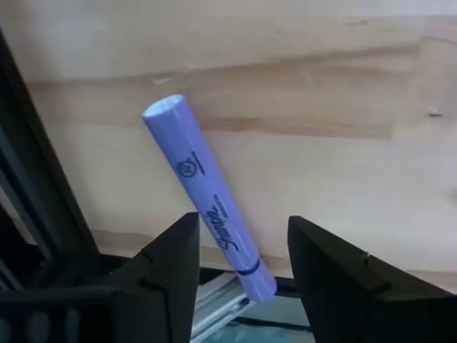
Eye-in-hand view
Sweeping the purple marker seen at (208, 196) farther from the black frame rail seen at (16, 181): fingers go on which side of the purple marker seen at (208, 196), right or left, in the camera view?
left

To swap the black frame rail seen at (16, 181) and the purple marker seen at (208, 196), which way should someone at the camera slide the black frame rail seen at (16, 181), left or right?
right

